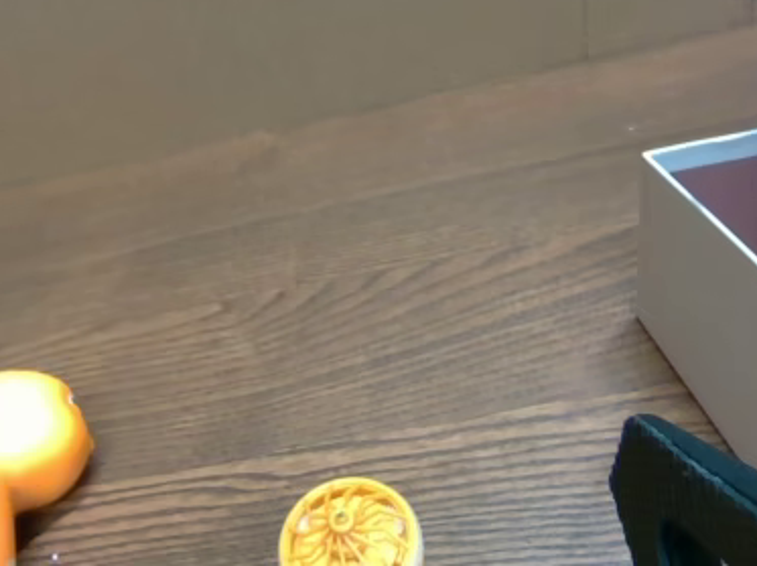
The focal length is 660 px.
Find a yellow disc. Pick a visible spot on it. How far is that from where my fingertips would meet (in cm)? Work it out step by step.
Where the fingertips would meet: at (293, 436), depth: about 9.5 cm
Yellow disc: at (350, 528), depth: about 23.5 cm
Forward = object depth - fingertip depth = 23.5 - 9.5 = 14.0 cm
Right of the fingertips: about 1.9 cm
Down from the fingertips: about 8.3 cm
Distance = sqrt(forward^2 + right^2 + down^2) = sqrt(14.0^2 + 1.9^2 + 8.3^2) = 16.4 cm
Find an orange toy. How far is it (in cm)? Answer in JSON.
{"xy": [17, 437], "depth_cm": 27.8}
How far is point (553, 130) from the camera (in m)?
0.494
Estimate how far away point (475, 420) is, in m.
0.291
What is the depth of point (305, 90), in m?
0.597
